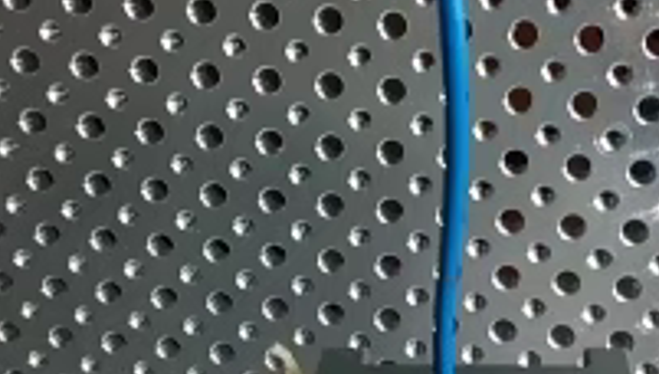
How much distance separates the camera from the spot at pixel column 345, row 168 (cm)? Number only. 32.6
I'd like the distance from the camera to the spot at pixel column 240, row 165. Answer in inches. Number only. 13.3
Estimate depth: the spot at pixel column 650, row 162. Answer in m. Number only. 0.301
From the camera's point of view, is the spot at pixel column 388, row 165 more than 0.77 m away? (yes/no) no
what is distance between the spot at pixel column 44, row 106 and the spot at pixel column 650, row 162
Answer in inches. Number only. 7.8
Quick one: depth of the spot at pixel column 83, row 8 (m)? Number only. 0.334
